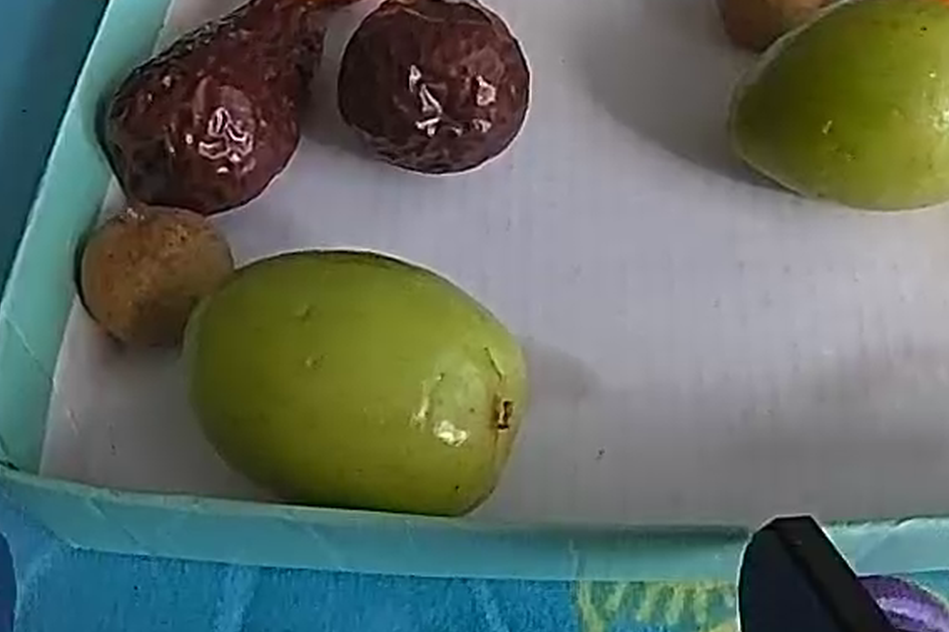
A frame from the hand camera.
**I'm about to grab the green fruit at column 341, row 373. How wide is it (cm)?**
4.8cm

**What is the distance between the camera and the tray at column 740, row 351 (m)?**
0.165m

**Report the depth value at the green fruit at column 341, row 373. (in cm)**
13.6cm

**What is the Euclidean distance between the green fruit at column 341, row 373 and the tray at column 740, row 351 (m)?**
0.073m

